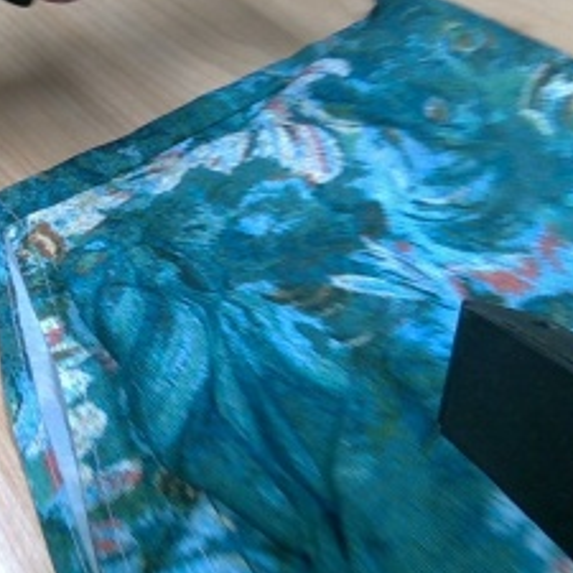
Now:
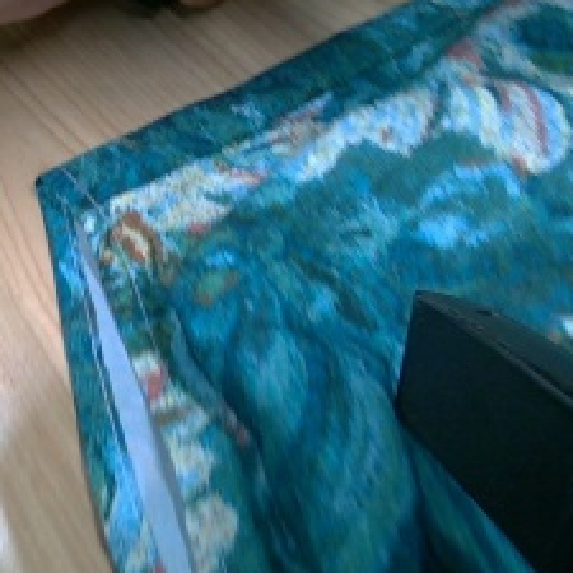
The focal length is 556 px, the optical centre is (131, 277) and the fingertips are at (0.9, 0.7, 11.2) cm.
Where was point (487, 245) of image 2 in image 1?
[288, 232]
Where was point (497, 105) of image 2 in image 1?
[291, 139]
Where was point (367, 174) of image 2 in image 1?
[202, 188]
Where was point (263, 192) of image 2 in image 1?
[130, 202]
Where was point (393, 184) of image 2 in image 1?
[220, 194]
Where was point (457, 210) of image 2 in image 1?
[265, 209]
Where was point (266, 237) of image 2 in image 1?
[128, 230]
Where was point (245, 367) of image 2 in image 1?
[105, 310]
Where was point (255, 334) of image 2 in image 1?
[112, 288]
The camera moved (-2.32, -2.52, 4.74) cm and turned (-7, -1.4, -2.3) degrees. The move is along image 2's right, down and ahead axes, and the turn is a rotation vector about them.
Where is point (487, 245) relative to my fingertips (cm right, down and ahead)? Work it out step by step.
In image 1: (288, 232)
Lens distortion: small
With the camera's turn undone = (288, 232) rotated by (7, 1.4, 2.3) degrees = (309, 169)
Parallax in x = 309 - 487 = -178 px
Pixels from centre = 309 - 131 = 178 px
Depth = (focal length × move right - pixels from centre × move ahead) / parallax = (556 × (-2.32) - 178 × 4.74) / (-178) = (-1289.92 - 843.72) / (-178) = -2133.64 / (-178) = 12.0 cm
Right of the camera = (x - centre x) × depth / focal length = (487 - 131) × 12.0 / 556 = 7.7 cm
Down from the camera = (y - centre y) × depth / focal length = (245 - 277) × 12.0 / 556 = -0.7 cm
From the fingertips = (right, down, depth) - fingertips = (7.7, -0.7, 12.0) - (0.9, 0.7, 11.2) = (6.8, -1.4, 0.8) cm
Between the fingers? no
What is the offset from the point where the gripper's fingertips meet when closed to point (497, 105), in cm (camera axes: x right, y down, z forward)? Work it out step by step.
In image 1: (291, 139)
Lens distortion: small
With the camera's turn undone = (291, 139) rotated by (7, 1.4, 2.3) degrees = (319, 70)
Parallax in x = 319 - 497 = -178 px
Pixels from centre = 319 - 131 = 188 px
Depth = (focal length × move right - pixels from centre × move ahead) / parallax = (556 × (-2.32) - 188 × 4.74) / (-178) = (-1289.92 - 891.12) / (-178) = -2181.04 / (-178) = 12.3 cm
Right of the camera = (x - centre x) × depth / focal length = (497 - 131) × 12.3 / 556 = 8.1 cm
Down from the camera = (y - centre y) × depth / focal length = (105 - 277) × 12.3 / 556 = -3.8 cm
From the fingertips = (right, down, depth) - fingertips = (8.1, -3.8, 12.3) - (0.9, 0.7, 11.2) = (7.2, -4.5, 1.1) cm
Between the fingers? no
